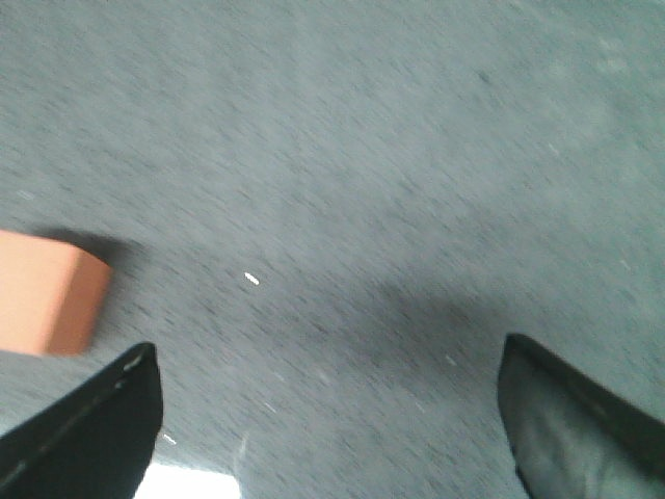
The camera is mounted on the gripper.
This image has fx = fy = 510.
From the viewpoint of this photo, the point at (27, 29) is 37.1 centimetres away.
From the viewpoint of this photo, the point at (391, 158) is 38.0 centimetres away.
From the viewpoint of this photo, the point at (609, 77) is 42.2 centimetres away.
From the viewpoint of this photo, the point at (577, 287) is 37.3 centimetres away.
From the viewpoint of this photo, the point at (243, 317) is 33.8 centimetres away.
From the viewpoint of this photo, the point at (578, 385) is 8.9 centimetres away.
